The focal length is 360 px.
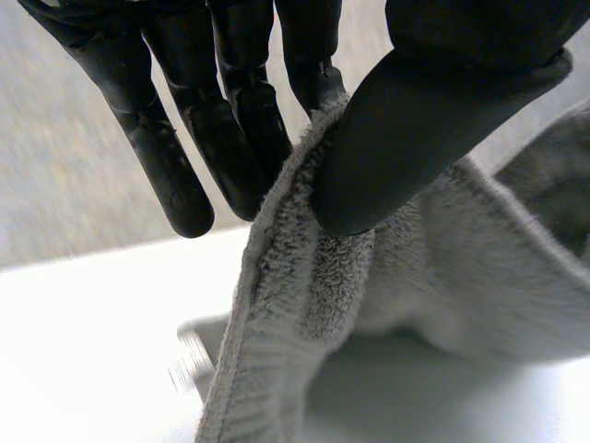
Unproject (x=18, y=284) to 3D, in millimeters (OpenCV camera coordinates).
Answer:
(-438, 95, 567)

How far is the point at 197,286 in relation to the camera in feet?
1.71

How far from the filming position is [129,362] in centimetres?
37.2

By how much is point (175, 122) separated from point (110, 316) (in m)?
0.36

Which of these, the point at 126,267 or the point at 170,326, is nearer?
the point at 170,326

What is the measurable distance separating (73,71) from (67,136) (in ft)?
0.34

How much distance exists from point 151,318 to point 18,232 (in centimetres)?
35.6

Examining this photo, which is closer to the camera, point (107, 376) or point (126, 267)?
point (107, 376)

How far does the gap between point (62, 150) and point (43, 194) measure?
8.2cm

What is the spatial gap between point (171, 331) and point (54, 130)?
417 millimetres

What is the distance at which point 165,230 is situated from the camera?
70.6 cm

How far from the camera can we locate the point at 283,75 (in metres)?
0.70

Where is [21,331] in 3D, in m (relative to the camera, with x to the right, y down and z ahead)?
(-0.337, 0.132, 0.440)

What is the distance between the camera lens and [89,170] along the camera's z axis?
62.9 centimetres

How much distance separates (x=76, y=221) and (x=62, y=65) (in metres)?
0.26

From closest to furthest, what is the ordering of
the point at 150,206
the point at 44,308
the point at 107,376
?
the point at 107,376 → the point at 44,308 → the point at 150,206

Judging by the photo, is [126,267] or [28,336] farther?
[126,267]

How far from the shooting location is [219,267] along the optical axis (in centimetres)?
58.4

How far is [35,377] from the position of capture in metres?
0.36

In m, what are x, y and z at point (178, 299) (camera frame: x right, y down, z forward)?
(-0.160, 0.102, 0.491)

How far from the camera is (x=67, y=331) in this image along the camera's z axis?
434 mm

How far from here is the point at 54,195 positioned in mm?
621

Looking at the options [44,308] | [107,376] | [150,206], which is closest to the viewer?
[107,376]
